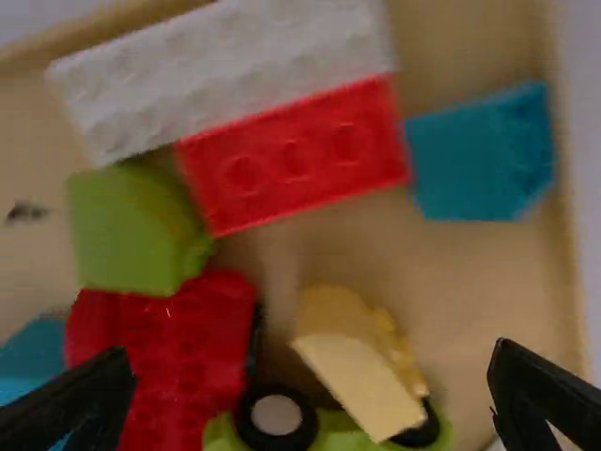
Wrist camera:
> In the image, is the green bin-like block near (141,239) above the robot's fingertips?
yes
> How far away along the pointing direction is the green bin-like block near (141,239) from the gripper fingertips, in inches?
around 1 in
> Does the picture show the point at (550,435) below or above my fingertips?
below
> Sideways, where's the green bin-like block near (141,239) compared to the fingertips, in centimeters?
left: 5 cm
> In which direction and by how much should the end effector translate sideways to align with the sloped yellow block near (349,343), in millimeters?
right: 12 mm
